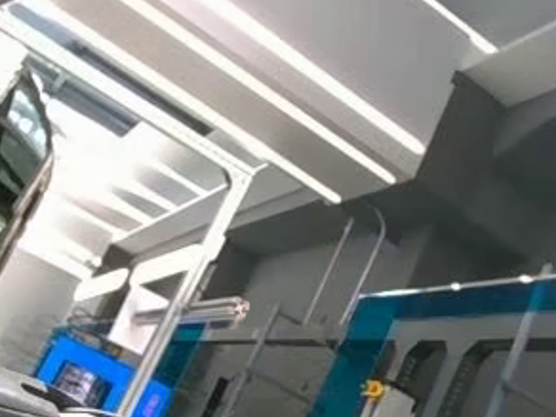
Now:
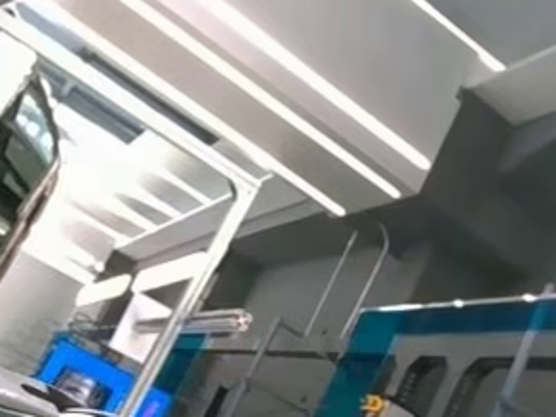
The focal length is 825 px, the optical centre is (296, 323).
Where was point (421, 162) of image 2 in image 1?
[416, 147]
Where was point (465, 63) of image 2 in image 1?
[458, 47]
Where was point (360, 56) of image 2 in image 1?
[352, 41]
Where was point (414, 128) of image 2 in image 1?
[408, 113]
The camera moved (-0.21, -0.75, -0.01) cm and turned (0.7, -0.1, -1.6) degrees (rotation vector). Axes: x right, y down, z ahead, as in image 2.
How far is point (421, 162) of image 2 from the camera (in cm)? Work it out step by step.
Match in image 1: (416, 147)
Lens distortion: small
Corrected for the turn = (416, 147) rotated by (-0.7, 0.1, 1.6) degrees = (422, 161)
Parallax in x = 422 − 421 = 1 px, too small to triangulate
Depth by eye ≈ 383.4 cm
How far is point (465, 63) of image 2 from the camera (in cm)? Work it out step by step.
Match in image 1: (458, 47)
Lens distortion: small
Corrected for the turn = (458, 47) rotated by (-0.7, 0.1, 1.6) degrees = (466, 63)
Parallax in x = 466 − 465 = 1 px, too small to triangulate
Depth by eye ≈ 383.2 cm
